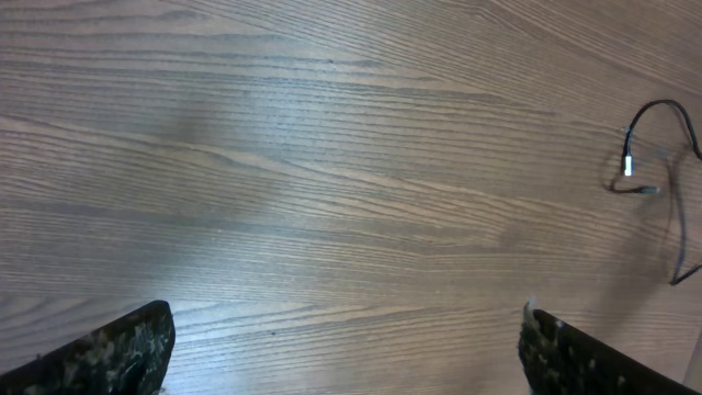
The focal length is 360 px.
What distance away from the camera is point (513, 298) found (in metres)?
0.517

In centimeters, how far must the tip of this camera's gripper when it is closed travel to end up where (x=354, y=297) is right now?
34.9

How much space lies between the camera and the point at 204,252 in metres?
0.367

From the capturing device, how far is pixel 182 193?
34.9 centimetres

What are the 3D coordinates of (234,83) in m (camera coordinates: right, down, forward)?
(-0.114, -0.111, 0.344)

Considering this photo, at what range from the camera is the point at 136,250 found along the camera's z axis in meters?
0.346

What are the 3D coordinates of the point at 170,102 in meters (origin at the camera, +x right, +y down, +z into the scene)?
(-0.169, -0.089, 0.330)

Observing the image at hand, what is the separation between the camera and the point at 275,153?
37.0 cm

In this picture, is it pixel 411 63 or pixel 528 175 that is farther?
pixel 528 175

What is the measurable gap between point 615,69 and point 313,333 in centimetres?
54.1

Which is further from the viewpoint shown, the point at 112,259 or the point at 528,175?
the point at 528,175

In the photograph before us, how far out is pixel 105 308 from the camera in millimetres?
348

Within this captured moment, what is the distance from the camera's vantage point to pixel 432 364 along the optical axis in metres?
0.494

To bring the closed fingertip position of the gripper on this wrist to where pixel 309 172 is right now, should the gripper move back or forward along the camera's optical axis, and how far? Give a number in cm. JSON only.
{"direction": "forward", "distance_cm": 29.0}

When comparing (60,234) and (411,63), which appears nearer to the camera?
(60,234)

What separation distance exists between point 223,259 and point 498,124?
36.5 centimetres

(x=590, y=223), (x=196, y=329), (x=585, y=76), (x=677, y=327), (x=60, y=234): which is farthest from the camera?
(x=677, y=327)

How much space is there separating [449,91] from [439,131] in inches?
1.85

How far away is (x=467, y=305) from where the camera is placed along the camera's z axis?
0.492m

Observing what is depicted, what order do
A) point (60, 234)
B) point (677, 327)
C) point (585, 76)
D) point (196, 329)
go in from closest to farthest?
point (60, 234), point (196, 329), point (585, 76), point (677, 327)

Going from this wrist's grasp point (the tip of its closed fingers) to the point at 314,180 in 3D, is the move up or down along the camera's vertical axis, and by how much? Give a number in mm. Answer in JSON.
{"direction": "up", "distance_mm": 53}

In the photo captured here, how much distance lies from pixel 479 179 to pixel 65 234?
17.76 inches

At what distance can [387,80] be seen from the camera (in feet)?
1.286

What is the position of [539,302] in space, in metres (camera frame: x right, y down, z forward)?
(0.282, 0.157, 0.535)

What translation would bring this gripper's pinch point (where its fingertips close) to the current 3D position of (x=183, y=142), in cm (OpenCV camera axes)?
(-16.1, -8.7, 24.5)

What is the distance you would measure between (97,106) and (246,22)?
15.4 cm

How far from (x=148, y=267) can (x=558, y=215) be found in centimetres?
52.8
